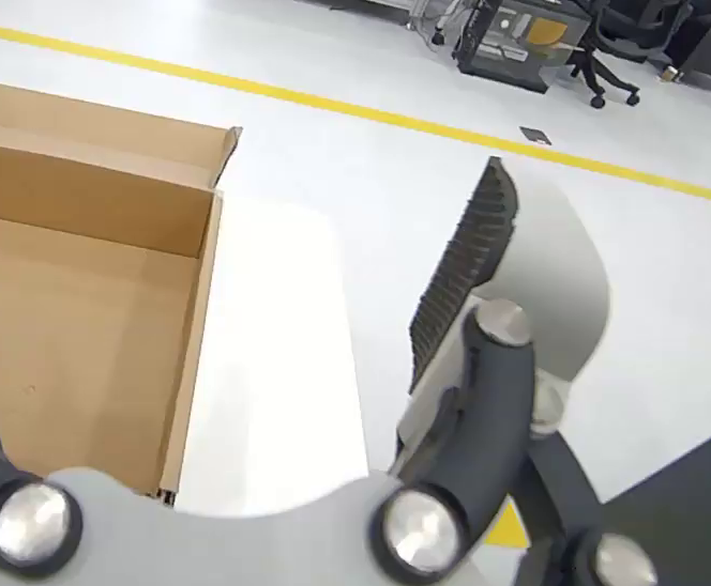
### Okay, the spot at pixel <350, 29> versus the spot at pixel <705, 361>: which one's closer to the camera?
spot at pixel <705, 361>

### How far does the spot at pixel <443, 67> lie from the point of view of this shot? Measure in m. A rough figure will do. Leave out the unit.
2.7

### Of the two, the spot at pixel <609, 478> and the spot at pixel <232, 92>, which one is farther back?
spot at pixel <232, 92>

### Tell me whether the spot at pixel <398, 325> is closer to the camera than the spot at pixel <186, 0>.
Yes.

